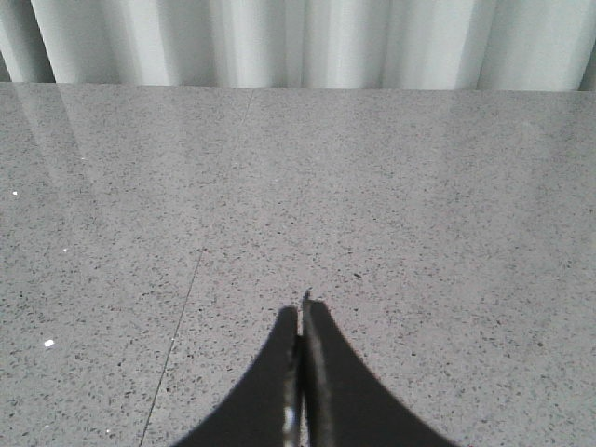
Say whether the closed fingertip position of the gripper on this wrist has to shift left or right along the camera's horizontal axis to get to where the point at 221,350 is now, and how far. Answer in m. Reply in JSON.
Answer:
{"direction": "left", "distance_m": 0.050}

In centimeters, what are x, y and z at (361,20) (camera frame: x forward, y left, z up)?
(58.1, -8.4, 24.3)

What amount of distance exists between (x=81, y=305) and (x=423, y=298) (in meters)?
0.240

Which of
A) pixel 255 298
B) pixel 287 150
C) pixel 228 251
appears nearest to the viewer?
pixel 255 298

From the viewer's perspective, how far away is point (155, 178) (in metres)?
0.452

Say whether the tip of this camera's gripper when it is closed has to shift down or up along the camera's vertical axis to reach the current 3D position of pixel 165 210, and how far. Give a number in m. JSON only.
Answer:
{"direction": "up", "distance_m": 0.034}

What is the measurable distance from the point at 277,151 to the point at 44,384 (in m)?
0.305

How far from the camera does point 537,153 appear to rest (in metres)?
0.488

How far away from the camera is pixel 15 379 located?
0.907ft

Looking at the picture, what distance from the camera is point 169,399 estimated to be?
0.871ft

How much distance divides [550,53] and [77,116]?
0.601m

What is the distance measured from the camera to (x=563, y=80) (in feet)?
1.999

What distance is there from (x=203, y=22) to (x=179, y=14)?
35 millimetres

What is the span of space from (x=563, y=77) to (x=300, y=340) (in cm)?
65.5

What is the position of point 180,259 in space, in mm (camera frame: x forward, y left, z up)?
(359, 90, -36)

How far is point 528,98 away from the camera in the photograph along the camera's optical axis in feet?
1.973

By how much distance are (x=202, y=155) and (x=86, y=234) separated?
0.151 meters

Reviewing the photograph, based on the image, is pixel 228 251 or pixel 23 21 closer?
pixel 228 251

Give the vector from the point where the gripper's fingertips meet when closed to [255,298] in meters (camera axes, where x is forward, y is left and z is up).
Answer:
(0.210, 0.031, -0.029)

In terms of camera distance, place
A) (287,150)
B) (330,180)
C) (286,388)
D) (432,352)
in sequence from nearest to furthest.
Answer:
(286,388)
(432,352)
(330,180)
(287,150)

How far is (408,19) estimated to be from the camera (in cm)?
59.5

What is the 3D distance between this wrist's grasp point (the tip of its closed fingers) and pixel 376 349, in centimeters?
19.0

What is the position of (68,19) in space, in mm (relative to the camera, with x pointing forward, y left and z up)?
(599, 294, 251)

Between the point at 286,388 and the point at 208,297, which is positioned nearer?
the point at 286,388

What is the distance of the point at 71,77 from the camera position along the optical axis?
0.643 meters

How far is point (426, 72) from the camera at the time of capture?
0.626 m

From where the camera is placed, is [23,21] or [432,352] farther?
[23,21]
